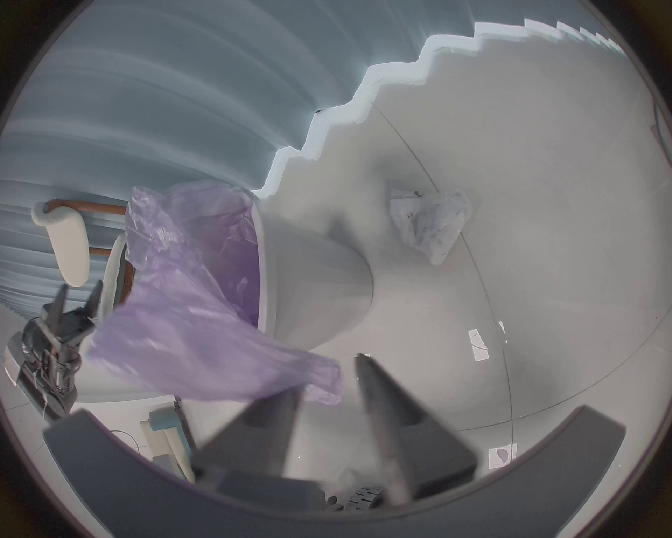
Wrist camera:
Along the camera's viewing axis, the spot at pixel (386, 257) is 0.32 m out.
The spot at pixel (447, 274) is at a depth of 0.25 m.
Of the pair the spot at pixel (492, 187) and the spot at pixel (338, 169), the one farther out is the spot at pixel (338, 169).
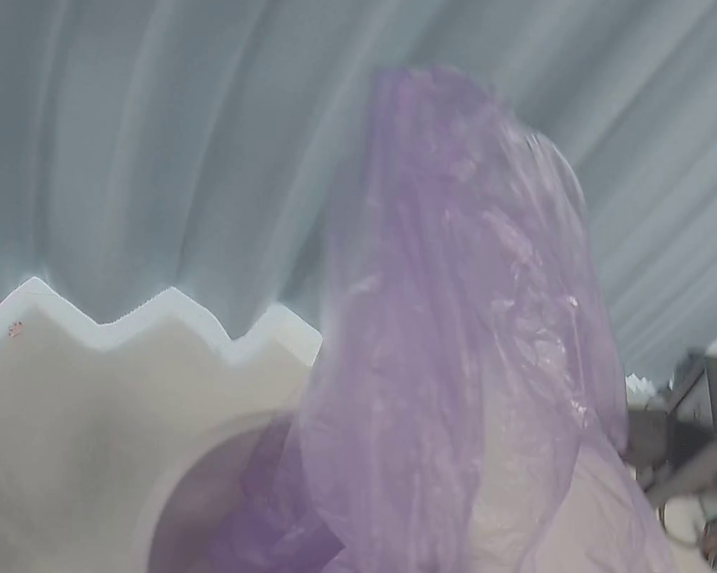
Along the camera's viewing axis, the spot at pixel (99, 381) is 0.44 m out.
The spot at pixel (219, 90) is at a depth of 0.42 m.
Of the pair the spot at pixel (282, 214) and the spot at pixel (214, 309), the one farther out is the spot at pixel (214, 309).
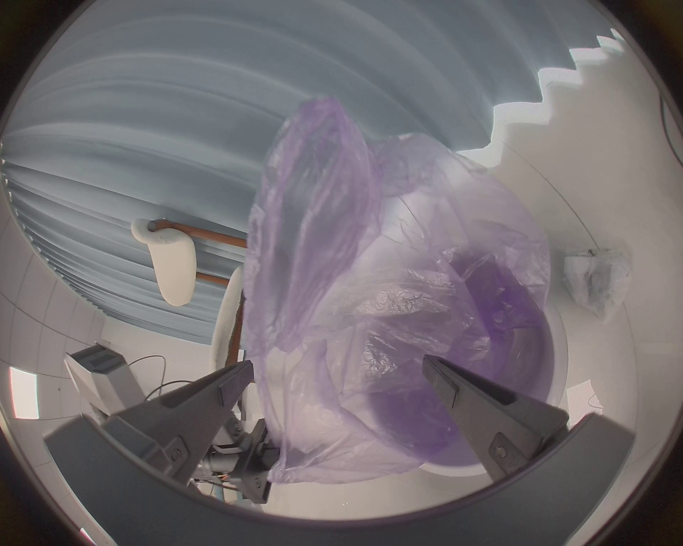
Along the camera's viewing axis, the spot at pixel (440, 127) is 0.35 m out.
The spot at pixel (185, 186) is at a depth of 0.39 m.
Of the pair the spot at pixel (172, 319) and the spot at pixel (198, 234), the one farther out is the spot at pixel (172, 319).
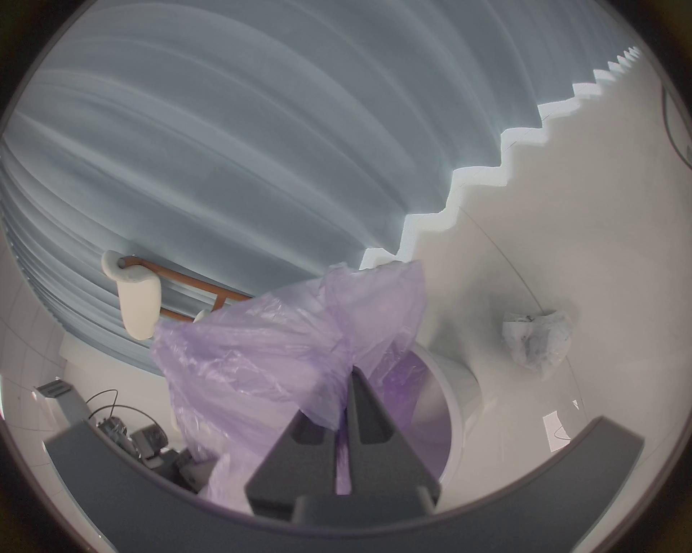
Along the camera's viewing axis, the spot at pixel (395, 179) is 0.43 m out.
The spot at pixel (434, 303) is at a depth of 0.41 m.
